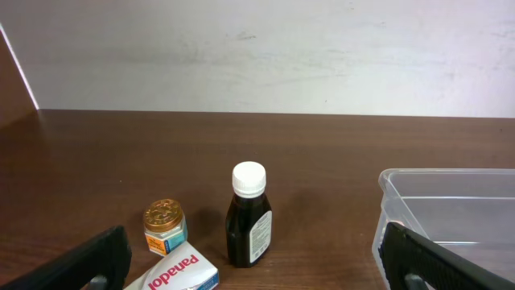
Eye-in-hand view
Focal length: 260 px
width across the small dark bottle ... 4.3 cm
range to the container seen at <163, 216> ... 26.2 cm
